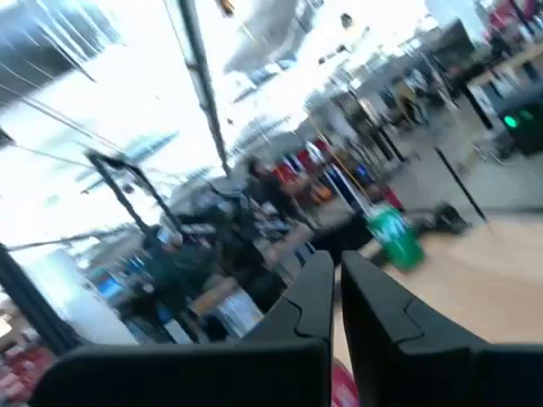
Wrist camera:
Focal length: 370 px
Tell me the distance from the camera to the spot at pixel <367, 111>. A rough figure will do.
3.9m
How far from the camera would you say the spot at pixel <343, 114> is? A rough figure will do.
4.0m
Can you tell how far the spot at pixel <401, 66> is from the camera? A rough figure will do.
3.8m
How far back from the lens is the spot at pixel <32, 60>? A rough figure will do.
2.5m
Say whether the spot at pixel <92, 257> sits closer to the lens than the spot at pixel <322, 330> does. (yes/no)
no
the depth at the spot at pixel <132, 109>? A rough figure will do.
3.6m
